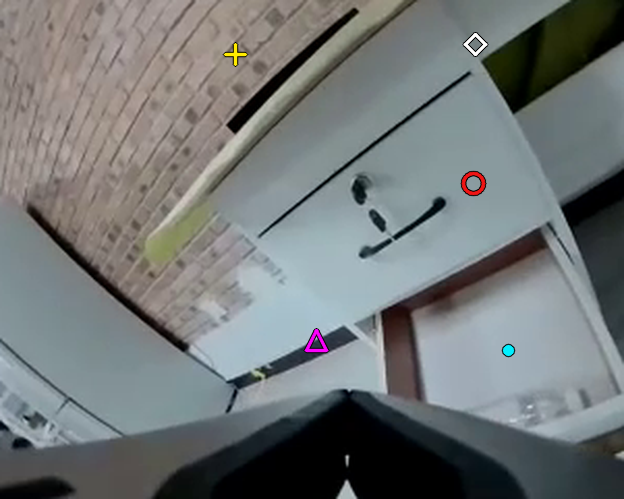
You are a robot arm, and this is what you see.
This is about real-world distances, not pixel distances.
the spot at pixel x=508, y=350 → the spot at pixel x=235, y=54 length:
92.5 cm
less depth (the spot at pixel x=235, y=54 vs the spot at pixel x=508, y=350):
The spot at pixel x=508, y=350
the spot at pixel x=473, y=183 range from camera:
29.2 cm
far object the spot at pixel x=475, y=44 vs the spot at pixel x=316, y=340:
The spot at pixel x=316, y=340
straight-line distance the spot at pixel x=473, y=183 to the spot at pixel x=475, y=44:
13.6 cm
